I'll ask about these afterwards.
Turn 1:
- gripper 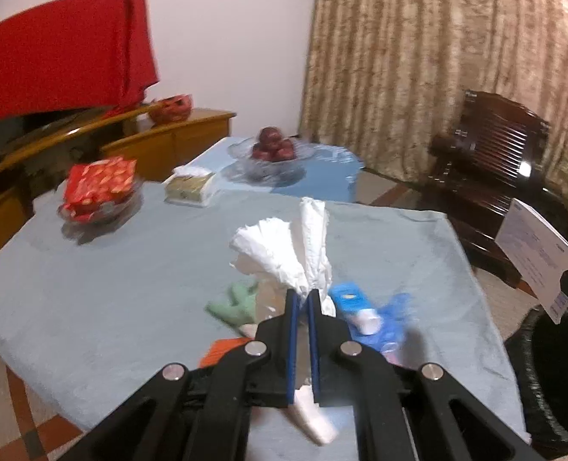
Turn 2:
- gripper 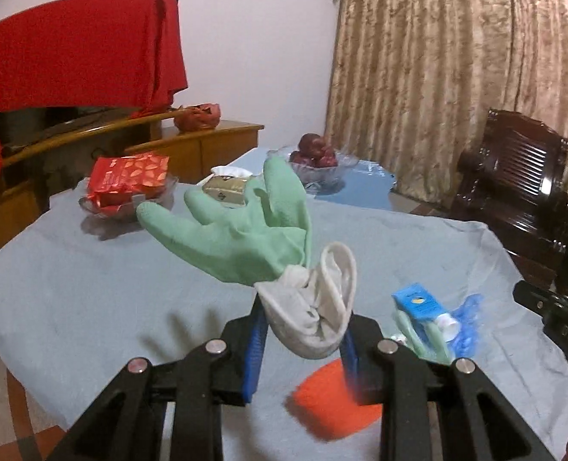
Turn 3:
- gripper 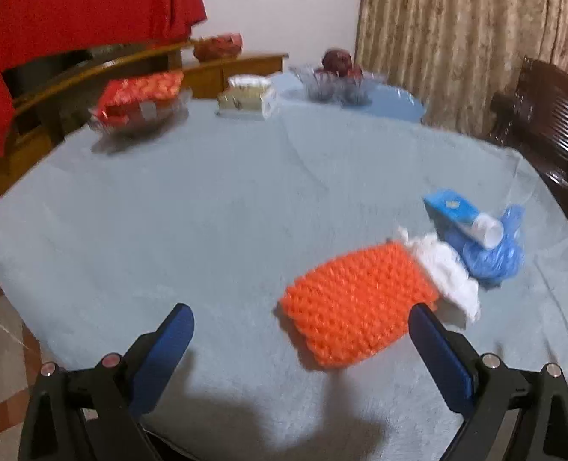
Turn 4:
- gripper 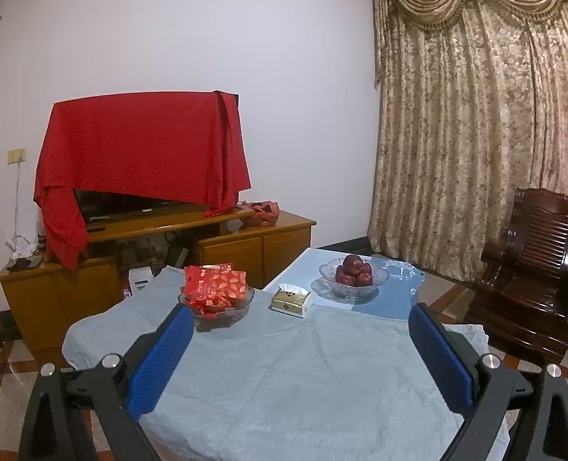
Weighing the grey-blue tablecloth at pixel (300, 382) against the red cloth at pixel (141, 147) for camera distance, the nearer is the grey-blue tablecloth.
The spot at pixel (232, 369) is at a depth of 608 mm.
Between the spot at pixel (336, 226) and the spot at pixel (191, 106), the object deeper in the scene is the spot at pixel (336, 226).
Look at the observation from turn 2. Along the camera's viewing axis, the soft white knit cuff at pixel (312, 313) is 95 mm out.
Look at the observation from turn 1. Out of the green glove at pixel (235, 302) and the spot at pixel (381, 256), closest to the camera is the green glove at pixel (235, 302).
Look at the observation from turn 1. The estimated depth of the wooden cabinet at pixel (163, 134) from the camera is 1207 mm.
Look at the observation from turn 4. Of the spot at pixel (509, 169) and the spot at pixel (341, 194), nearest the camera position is the spot at pixel (509, 169).
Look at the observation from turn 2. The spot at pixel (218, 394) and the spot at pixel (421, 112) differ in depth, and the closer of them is the spot at pixel (218, 394).
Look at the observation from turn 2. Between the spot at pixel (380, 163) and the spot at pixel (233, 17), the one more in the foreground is the spot at pixel (233, 17).
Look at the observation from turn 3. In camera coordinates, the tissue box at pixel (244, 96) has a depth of 520 mm.
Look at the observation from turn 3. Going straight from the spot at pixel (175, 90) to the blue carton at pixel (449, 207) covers 580 mm.
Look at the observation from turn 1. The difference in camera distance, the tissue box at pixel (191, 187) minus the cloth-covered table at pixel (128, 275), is 193 mm.
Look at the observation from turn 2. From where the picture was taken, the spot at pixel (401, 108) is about 2017 mm away.
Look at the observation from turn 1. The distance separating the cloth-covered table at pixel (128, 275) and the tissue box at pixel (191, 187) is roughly 278 mm.
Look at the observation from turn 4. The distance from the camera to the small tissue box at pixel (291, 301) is 859 mm.
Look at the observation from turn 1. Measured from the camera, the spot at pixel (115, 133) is 1047 mm away.
